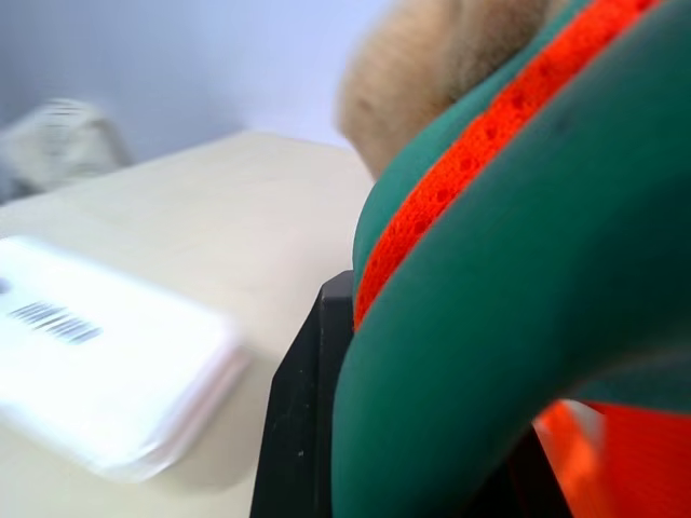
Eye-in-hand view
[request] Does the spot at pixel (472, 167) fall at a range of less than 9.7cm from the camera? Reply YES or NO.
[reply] YES
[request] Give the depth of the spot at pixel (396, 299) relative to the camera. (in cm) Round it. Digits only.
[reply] 6
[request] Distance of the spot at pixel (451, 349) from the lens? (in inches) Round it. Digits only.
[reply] 2
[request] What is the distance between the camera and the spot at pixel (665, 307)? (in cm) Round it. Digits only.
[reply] 5
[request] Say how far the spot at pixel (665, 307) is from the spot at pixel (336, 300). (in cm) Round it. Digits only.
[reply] 5
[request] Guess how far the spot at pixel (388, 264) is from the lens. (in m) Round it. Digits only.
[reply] 0.06
